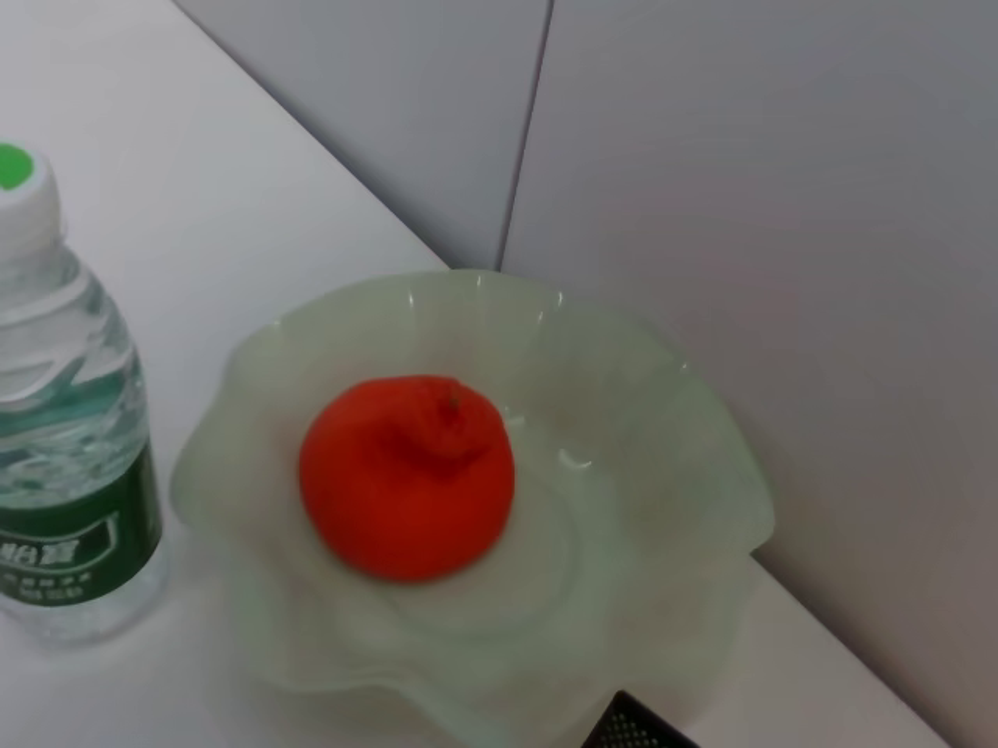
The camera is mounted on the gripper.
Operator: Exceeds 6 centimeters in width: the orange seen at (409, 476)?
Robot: yes
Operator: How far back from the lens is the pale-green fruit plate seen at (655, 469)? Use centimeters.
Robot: 40.0 centimeters
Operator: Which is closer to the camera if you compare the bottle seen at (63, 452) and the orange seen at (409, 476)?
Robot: the bottle
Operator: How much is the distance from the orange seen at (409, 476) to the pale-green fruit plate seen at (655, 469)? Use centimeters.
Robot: 11.3 centimeters
